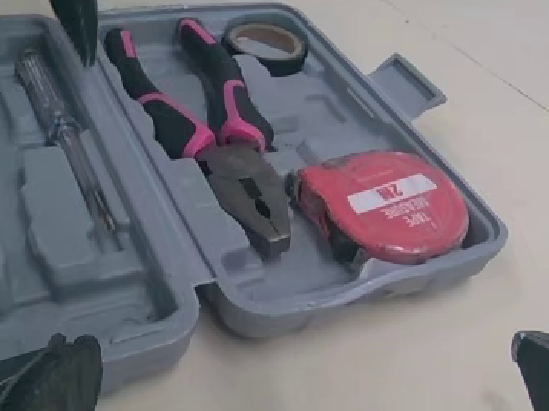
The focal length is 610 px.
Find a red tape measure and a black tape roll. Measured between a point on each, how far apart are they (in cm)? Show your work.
Red tape measure: pixel (390, 207), depth: about 23.5 cm
Black tape roll: pixel (278, 46), depth: about 32.7 cm
Offset across the image: about 10.8 cm
Depth offset = 32.7 - 23.5 = 9.2 cm
Distance = sqrt(offset across the image^2 + depth offset^2) = sqrt(10.8^2 + 9.2^2) = 14.2 cm
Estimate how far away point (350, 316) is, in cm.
22.6
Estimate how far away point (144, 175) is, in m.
0.233
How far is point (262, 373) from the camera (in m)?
0.205
